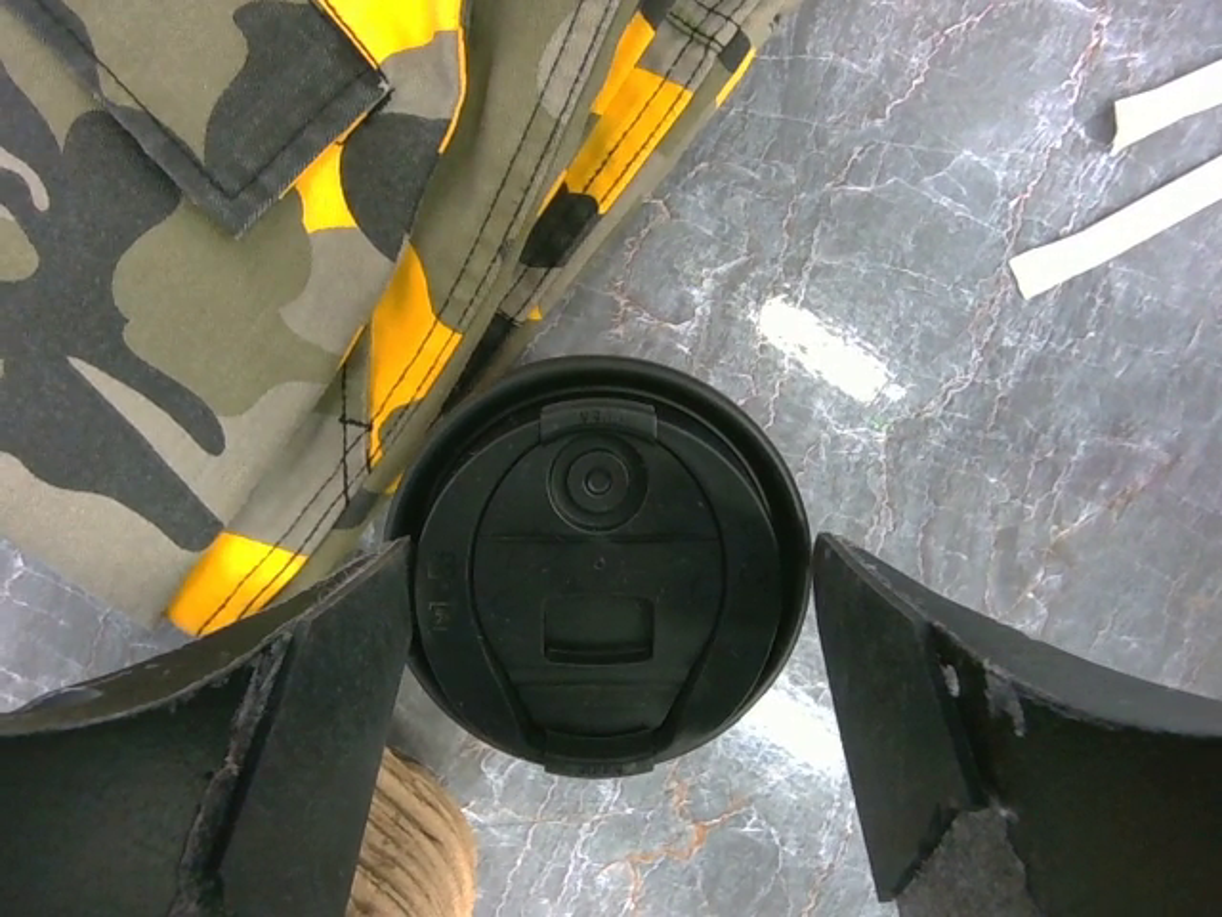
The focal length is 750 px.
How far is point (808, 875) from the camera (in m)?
0.270
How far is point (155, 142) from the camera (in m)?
0.185
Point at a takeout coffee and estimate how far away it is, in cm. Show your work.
Location: (604, 562)
Edge pixels: (564, 357), (643, 770)
Apparent size = √((643 − 564)² + (770 − 357)²) = 420 px
True size ≈ 8.4 cm
Depth = focal length × true size / apparent size = 750 × 8.4 / 420 = 15.0 cm
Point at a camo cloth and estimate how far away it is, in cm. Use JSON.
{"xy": [209, 247], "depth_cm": 19.2}
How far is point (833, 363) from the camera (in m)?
0.243
